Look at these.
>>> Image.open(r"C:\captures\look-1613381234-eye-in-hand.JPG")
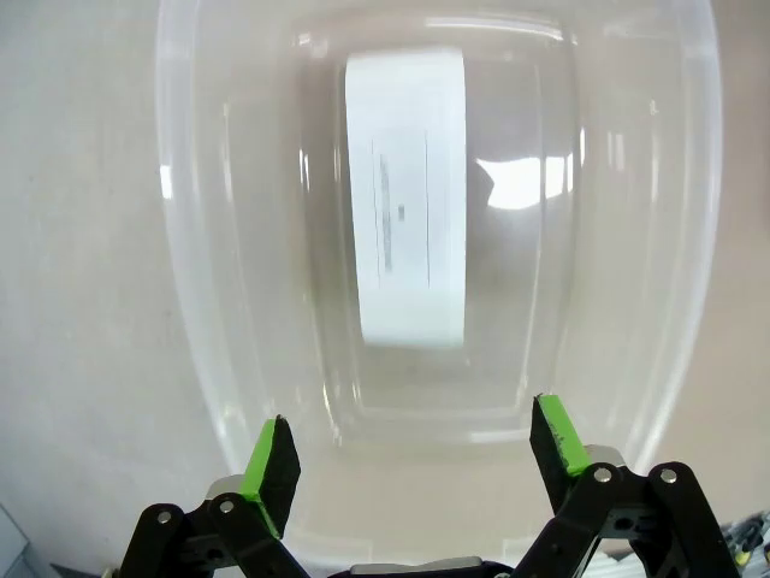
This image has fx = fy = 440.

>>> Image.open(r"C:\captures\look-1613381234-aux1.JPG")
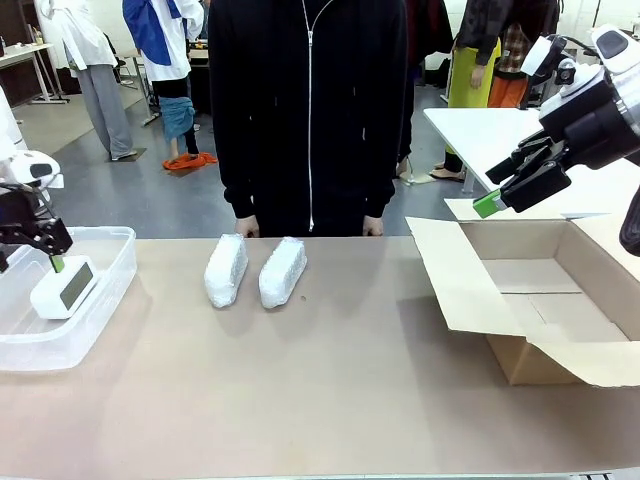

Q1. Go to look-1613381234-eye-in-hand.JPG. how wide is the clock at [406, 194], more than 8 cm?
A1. no

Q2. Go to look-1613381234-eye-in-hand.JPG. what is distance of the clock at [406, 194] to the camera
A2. 17 cm

